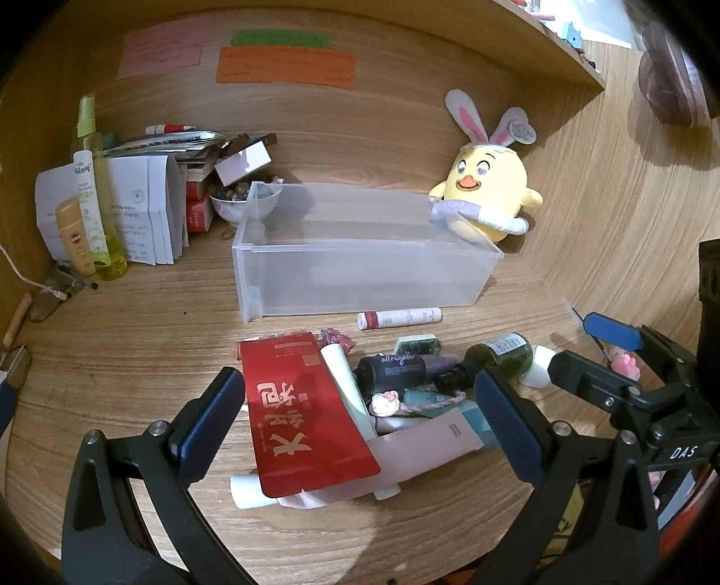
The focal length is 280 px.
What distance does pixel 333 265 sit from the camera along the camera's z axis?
21.9 cm

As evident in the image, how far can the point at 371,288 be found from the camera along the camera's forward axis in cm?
24.8

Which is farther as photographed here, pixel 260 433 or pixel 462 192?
pixel 462 192

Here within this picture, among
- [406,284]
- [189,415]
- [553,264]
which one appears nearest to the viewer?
[189,415]

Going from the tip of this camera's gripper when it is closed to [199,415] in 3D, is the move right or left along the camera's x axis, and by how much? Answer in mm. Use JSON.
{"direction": "left", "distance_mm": 50}

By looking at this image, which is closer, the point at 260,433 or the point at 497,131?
the point at 260,433

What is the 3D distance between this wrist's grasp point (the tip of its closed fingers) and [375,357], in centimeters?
5.2

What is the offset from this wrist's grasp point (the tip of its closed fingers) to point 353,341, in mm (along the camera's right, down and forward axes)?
(-5, 9, 104)

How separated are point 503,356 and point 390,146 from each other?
1.264 feet

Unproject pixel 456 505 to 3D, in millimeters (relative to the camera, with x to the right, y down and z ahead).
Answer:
(62, 138, 130)

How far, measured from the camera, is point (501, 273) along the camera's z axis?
0.386 m

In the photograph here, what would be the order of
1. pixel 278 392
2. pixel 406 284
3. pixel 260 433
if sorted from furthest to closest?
pixel 406 284 → pixel 278 392 → pixel 260 433

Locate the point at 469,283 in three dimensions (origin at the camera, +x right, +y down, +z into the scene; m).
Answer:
(0.117, -0.008, 0.279)

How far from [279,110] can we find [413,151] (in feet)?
0.791

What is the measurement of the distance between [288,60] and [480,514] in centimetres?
54.6

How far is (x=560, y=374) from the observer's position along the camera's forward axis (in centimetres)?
10.7

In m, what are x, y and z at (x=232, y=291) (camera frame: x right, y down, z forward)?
(-0.129, 0.001, 0.260)

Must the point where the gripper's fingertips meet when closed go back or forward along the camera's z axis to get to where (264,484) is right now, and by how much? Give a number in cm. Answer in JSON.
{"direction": "back", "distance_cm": 3.9}

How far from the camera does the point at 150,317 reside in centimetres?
20.9

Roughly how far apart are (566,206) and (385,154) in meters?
0.320

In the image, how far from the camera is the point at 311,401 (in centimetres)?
14.8

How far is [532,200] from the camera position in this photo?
336 mm

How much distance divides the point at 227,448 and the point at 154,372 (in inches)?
3.55

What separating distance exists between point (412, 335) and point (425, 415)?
0.091 meters

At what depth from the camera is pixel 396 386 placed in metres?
0.177

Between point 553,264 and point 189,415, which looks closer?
point 189,415

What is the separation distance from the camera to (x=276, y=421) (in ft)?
0.426
